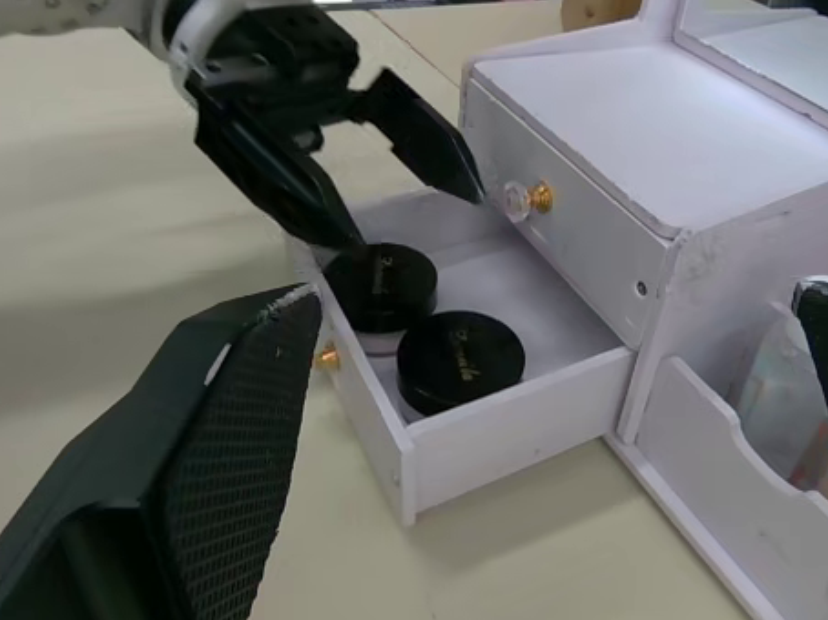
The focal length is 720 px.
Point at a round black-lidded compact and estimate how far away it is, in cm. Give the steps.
Pixel: (458, 358)
Endpoints: (399, 377), (515, 335)
Apparent span = sqrt((515 - 399)^2 + (377 - 335)^2) = 123 px
True span ≈ 5.2 cm
Distance from the camera = focal length * true span / apparent span = 720 * 5.2 / 123 = 30.4 cm
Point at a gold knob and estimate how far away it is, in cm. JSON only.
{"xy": [540, 194], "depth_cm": 30.4}
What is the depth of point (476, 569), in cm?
26.1
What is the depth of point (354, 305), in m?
0.310
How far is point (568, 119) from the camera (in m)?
0.307
